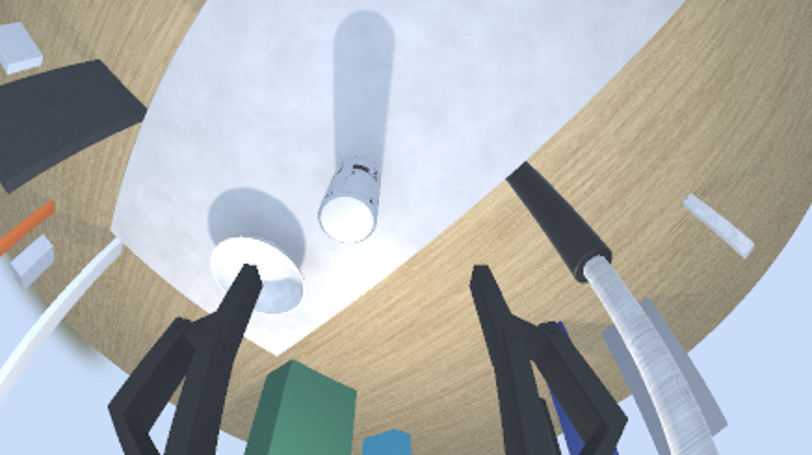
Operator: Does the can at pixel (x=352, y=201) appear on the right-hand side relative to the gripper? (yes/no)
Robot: no
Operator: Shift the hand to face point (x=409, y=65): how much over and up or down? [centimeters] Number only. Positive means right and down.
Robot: (4.2, -6.3)
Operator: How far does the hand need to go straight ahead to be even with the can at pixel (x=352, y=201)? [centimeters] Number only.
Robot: 18.6
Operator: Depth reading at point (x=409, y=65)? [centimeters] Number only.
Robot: 37.7
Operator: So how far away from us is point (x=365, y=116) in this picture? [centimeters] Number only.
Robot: 40.8
